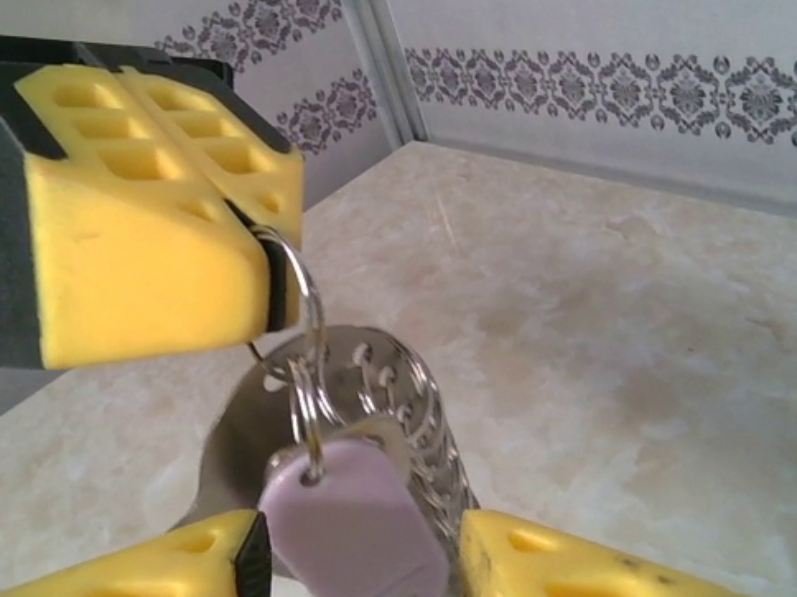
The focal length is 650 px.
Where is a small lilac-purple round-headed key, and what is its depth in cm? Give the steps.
Location: (353, 538)
Opposite edges: (294, 576), (417, 506)
Size in the image = √((417 - 294)² + (576 - 506)²) = 142 px
Actual size ≈ 2.3 cm
Depth = focal length × actual size / size in the image = 650 × 2.3 / 142 = 10.5 cm
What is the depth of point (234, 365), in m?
0.585
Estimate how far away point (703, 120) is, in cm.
53.9
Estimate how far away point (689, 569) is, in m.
0.315
